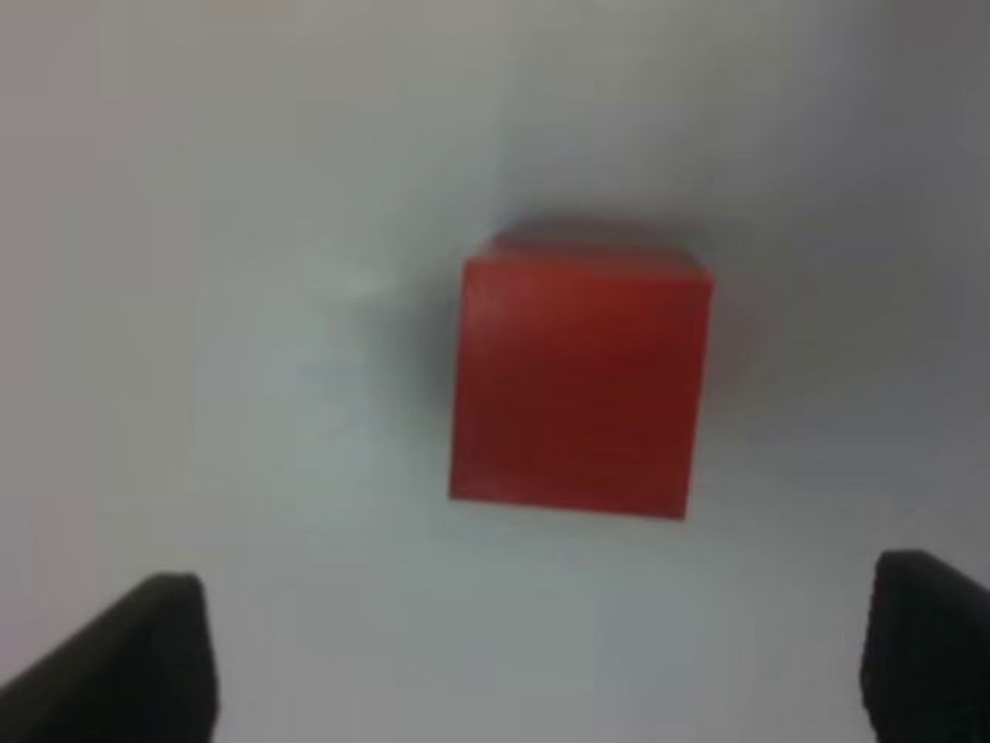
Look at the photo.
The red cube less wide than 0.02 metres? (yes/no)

No

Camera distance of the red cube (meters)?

Approximately 0.153 metres

